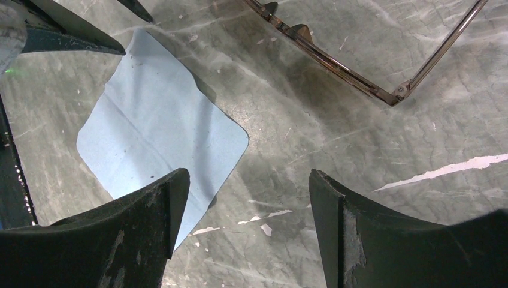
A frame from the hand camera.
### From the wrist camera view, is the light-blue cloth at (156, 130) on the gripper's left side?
yes

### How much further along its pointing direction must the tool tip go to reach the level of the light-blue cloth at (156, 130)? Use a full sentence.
Along where the gripper points, the separation between its tips and the light-blue cloth at (156, 130) is 0.058 m.

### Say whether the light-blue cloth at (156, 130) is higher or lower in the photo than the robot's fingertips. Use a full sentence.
In the photo, the light-blue cloth at (156, 130) appears higher than the robot's fingertips.

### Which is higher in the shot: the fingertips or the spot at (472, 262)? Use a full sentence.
In the shot, the fingertips appear higher than the spot at (472, 262).

